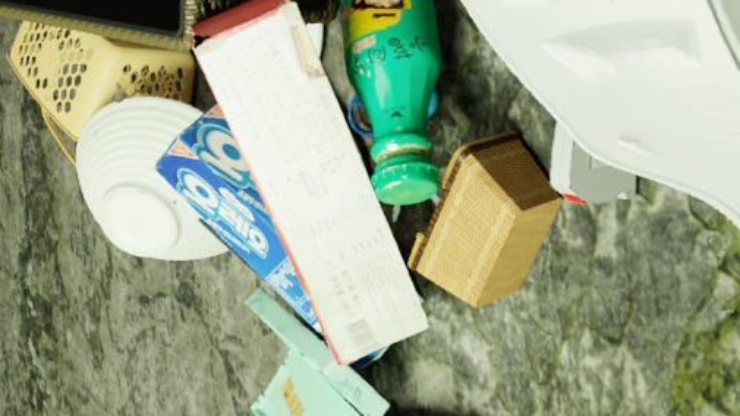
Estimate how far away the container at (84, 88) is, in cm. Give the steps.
Edges: (9, 62), (194, 62)
Real size parallel to the image plane ≈ 18.2 cm
Size in the image = 194 − 9 = 185 px
Focal length ≈ 1340 px
Depth = focal length × real size ÷ size in the image = 1340 × 18.2 ÷ 185 = 131.8 cm
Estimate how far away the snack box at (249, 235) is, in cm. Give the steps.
Edges: (210, 110), (322, 335)
Real size parallel to the image plane ≈ 19.4 cm
Size in the image = √((322 − 210)² + (335 − 110)²) = 251 px
Depth = focal length × real size ÷ size in the image = 1340 × 19.4 ÷ 251 = 103.6 cm
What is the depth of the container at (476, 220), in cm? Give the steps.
Edges: (519, 135), (442, 289)
Real size parallel to the image plane ≈ 11.8 cm
Size in the image = √((519 − 442)² + (289 − 135)²) = 172 px
Depth = focal length × real size ÷ size in the image = 1340 × 11.8 ÷ 172 = 91.9 cm
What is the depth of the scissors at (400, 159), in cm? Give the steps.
Edges: (352, 95), (396, 210)
Real size parallel to the image plane ≈ 9.5 cm
Size in the image = √((396 − 352)² + (210 − 95)²) = 123 px
Depth = focal length × real size ÷ size in the image = 1340 × 9.5 ÷ 123 = 103.5 cm
